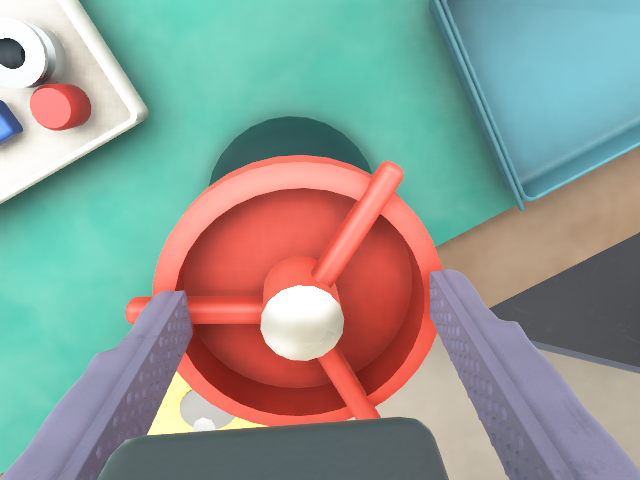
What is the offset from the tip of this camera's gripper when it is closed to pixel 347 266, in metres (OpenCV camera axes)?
(0.014, -0.011, 0.023)

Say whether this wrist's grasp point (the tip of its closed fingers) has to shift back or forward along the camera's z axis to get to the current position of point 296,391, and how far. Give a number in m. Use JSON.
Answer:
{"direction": "forward", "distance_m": 0.036}

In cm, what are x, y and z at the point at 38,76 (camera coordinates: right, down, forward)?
(-15.4, -9.0, 27.2)

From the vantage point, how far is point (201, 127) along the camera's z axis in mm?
318

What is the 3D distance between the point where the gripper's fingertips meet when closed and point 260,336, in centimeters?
4.0

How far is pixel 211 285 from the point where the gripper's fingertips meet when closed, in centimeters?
4.4

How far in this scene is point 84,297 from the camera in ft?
1.140

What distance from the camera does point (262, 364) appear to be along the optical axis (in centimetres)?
20.1

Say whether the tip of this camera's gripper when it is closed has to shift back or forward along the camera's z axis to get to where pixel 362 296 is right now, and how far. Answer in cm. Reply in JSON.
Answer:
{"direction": "forward", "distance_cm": 2.8}

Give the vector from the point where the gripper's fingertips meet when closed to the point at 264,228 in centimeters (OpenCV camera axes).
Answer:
(-1.7, -2.5, 1.6)

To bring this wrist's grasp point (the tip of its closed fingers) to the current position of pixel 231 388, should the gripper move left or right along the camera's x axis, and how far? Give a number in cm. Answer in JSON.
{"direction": "left", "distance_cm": 3.0}

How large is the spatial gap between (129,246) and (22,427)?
0.562 ft

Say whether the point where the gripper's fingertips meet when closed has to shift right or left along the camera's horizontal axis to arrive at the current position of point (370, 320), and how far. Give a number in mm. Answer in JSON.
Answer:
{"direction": "right", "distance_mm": 24}

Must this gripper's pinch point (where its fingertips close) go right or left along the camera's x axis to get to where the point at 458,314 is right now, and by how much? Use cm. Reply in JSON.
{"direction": "right", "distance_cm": 4.1}

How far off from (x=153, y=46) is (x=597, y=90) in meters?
0.284

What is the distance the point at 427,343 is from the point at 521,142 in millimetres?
204

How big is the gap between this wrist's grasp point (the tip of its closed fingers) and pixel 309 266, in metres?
0.016

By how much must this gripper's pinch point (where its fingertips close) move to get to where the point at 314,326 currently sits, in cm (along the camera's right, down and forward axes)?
(0.2, 0.7, -0.6)

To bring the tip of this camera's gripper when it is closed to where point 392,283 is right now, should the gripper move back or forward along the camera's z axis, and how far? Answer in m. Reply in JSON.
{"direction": "forward", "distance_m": 0.027}

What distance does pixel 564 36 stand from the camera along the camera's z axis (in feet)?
1.027
